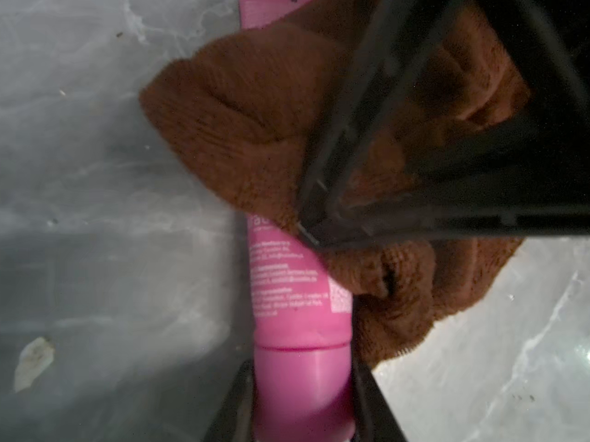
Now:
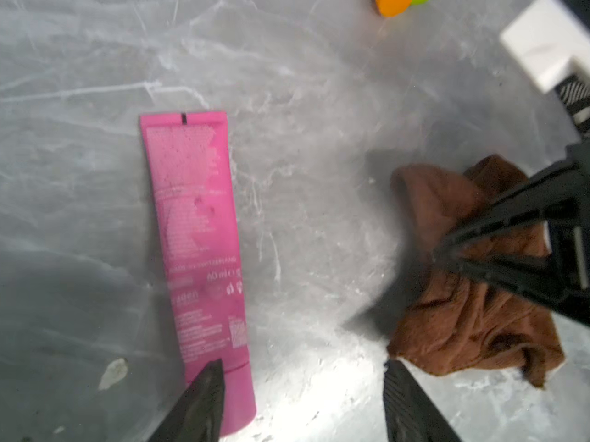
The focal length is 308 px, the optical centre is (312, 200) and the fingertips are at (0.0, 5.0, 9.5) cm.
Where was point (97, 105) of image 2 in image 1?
out of view
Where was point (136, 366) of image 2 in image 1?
[65, 343]
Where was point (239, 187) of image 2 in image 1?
[156, 49]
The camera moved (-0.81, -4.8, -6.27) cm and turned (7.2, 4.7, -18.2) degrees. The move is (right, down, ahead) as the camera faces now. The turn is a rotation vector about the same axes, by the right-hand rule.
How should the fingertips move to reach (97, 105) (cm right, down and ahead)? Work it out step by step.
Match in image 1: out of view, so can't triangulate
Depth by eye ≈ 16.2 cm
Right of the camera ≈ -11.3 cm
Down from the camera ≈ -4.7 cm
Offset = (right, down, depth) − fingertips = (-11.3, -4.7, 16.2) − (0.0, 5.0, 9.5) = (-11.3, -9.7, 6.7) cm
If I closed now, would that point be between the fingertips? no
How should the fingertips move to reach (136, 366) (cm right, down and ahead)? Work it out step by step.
Match in image 1: (65, 343)
Lens distortion: small
Without the rotation = (65, 343) rotated by (-7.2, -4.7, 18.2) degrees = (-40, 303)
Shift in x = -40 − 136 = -176 px
Pixels from centre = -40 − 312 = -352 px
Depth = (focal length × move right − pixels from centre × move ahead) ÷ shift = (308 × (-0.81) − (-352) × (-6.27)) ÷ (-176) = (-249.48 − 2207.04) ÷ (-176) = -2456.52 ÷ (-176) = 14.0 cm
Right of the camera ≈ -8.0 cm
Down from the camera ≈ 7.1 cm
Offset = (right, down, depth) − fingertips = (-8.0, 7.1, 14.0) − (0.0, 5.0, 9.5) = (-8.0, 2.1, 4.5) cm
If I closed now, would that point be between the fingertips? no
